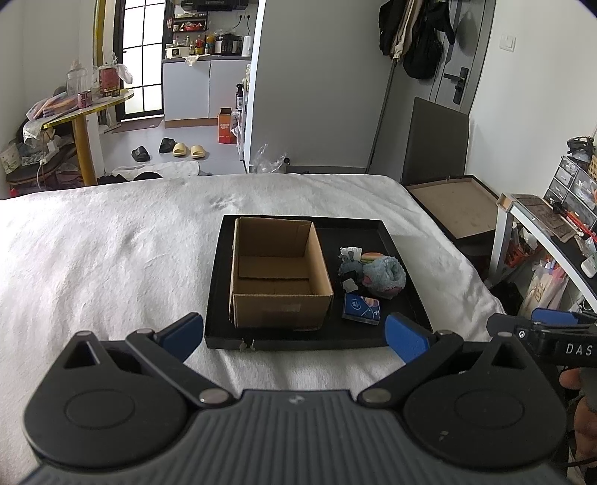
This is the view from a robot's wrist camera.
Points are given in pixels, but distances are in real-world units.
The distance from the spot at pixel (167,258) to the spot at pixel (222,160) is 1573 millimeters.
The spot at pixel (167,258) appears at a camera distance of 553 millimeters.
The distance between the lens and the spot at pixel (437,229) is 733 millimeters.
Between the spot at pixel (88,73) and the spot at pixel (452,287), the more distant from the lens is the spot at pixel (88,73).
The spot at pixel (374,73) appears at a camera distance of 1516 millimeters.
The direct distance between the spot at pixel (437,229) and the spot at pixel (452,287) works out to 224 millimeters.
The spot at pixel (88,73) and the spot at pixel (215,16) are 2147 millimeters apart.
